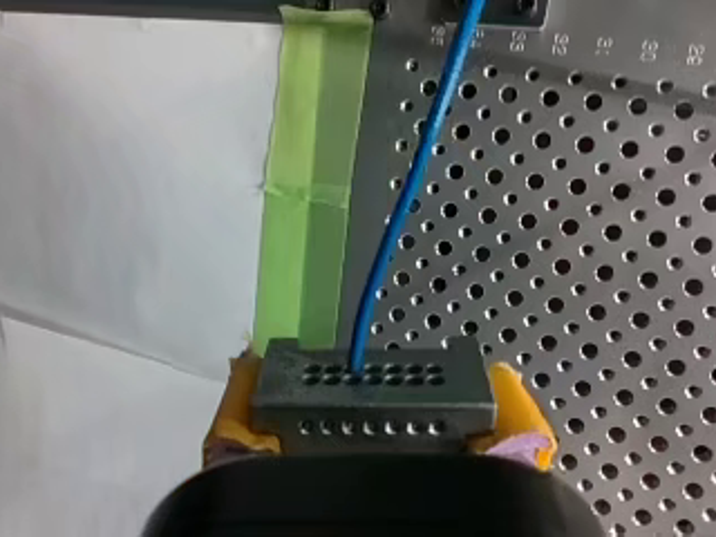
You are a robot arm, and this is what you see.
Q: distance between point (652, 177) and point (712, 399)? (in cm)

11.0 cm

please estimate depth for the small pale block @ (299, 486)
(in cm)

Not found

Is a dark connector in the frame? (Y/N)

Y

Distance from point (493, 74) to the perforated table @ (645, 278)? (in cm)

12.6 cm

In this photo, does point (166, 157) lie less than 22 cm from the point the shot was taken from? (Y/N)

N

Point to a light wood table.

Not found

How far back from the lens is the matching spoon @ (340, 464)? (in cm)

Matching spoon not visible

